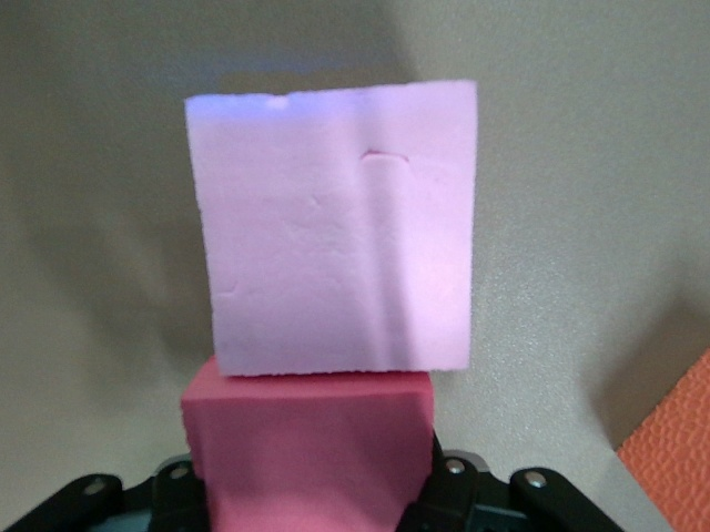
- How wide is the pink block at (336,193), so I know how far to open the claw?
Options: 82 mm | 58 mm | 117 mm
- 58 mm
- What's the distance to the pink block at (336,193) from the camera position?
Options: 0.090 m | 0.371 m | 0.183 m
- 0.090 m
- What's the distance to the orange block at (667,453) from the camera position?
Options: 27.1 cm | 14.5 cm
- 14.5 cm
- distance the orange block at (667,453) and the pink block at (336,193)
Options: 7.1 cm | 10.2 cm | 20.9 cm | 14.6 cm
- 14.6 cm
